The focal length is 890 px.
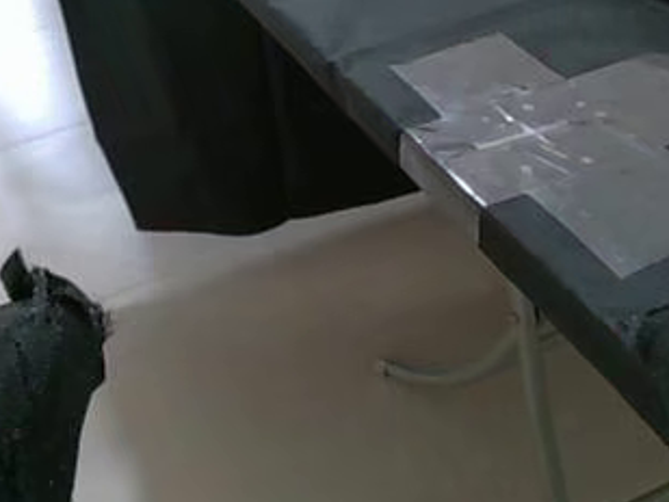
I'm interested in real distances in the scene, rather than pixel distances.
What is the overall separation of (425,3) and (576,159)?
0.454 feet

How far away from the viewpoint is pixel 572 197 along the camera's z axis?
0.924ft

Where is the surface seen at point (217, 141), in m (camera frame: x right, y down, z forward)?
(-0.127, -0.119, 0.952)

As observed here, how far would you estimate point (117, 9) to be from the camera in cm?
84.9

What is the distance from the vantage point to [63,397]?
0.091 meters

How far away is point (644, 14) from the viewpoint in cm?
37.6

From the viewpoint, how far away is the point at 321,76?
0.381 m

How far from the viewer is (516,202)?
284 millimetres

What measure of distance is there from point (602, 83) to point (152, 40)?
62.0 cm

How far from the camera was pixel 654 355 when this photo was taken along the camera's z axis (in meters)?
0.105

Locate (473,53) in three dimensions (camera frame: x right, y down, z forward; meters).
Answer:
(0.057, -0.081, 0.361)

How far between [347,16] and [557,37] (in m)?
0.095

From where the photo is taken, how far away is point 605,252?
26.0cm

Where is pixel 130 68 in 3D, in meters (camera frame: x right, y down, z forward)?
(-0.209, -0.188, 0.894)

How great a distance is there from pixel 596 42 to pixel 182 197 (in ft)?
2.313

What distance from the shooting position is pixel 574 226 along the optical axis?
270 mm
